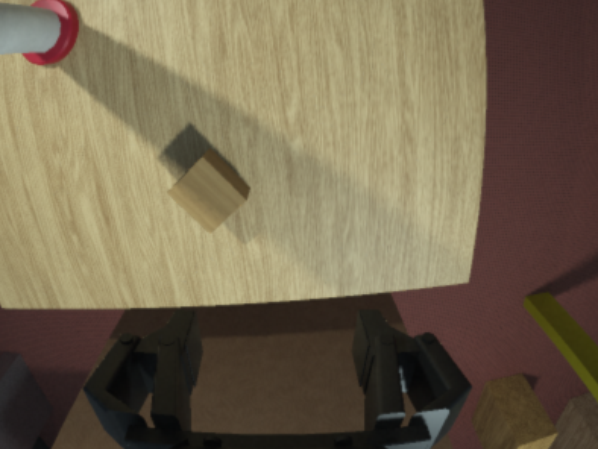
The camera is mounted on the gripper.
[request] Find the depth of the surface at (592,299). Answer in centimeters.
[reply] 142.3 cm
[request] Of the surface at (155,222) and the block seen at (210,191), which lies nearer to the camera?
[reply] The block seen at (210,191)
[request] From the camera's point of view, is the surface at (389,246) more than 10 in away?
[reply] Yes
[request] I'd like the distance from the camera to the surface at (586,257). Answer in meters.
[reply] 1.322 m
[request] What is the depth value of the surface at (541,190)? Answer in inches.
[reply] 47.0 in
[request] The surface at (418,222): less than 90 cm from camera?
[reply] Yes
